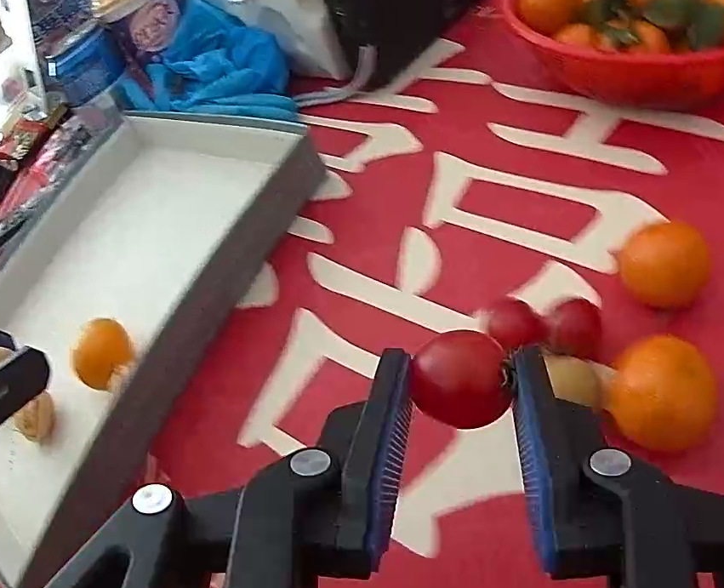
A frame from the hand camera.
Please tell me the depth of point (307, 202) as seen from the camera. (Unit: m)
0.294 m
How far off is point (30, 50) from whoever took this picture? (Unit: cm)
40.2 cm
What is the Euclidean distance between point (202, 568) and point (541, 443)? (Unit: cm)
6.1 cm
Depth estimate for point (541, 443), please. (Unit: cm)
8.3 cm
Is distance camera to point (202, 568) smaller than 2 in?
No
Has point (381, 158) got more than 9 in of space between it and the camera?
Yes
